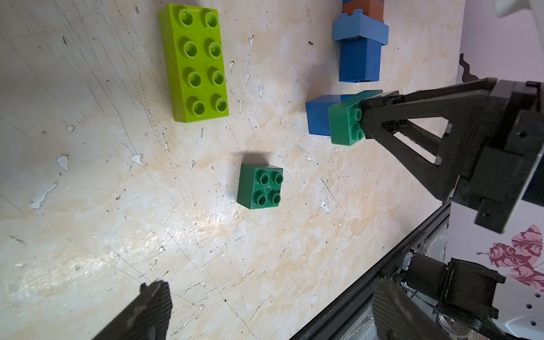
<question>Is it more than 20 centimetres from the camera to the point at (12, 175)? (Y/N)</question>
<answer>N.</answer>
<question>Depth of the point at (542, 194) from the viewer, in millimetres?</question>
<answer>145</answer>
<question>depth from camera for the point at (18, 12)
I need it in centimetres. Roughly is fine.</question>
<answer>11</answer>
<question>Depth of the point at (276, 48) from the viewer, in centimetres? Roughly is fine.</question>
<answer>21</answer>
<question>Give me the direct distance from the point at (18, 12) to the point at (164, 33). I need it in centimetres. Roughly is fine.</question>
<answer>6</answer>
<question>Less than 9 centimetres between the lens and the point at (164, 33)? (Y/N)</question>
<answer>N.</answer>
